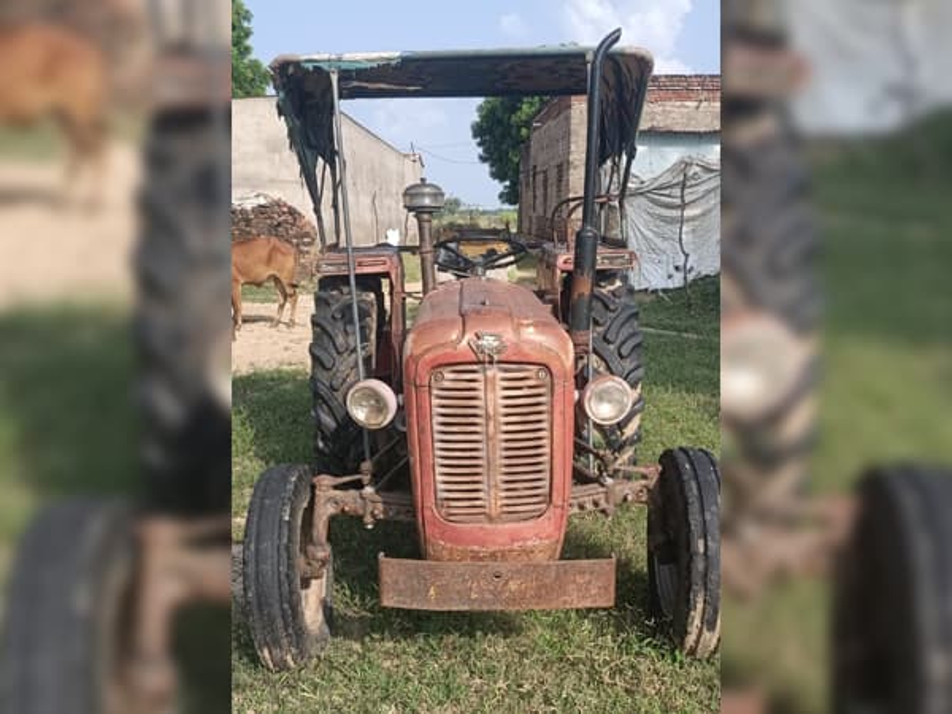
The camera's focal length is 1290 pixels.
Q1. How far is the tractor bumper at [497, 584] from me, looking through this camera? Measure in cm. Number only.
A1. 407

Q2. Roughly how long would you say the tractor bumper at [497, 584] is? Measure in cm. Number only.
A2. 74

